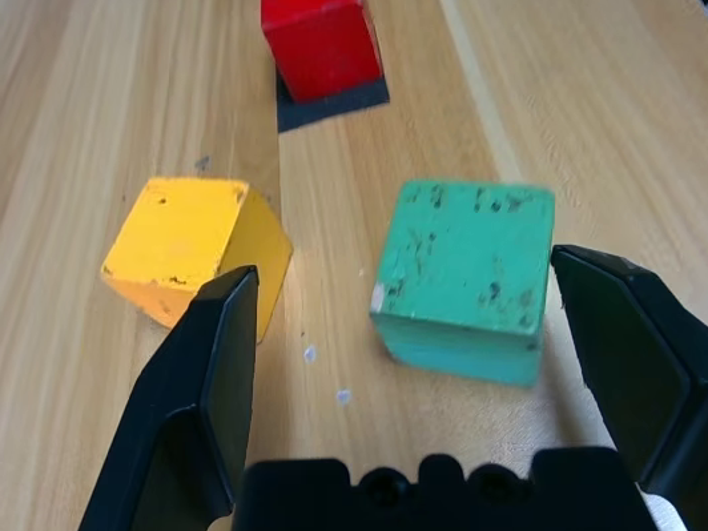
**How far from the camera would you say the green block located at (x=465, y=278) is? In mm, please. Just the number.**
123

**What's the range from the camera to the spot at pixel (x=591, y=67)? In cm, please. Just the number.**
19.9

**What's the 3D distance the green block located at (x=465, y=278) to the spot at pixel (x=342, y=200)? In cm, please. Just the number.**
8.4

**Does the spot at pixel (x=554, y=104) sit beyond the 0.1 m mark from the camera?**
Yes.

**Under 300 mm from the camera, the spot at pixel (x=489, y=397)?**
Yes.

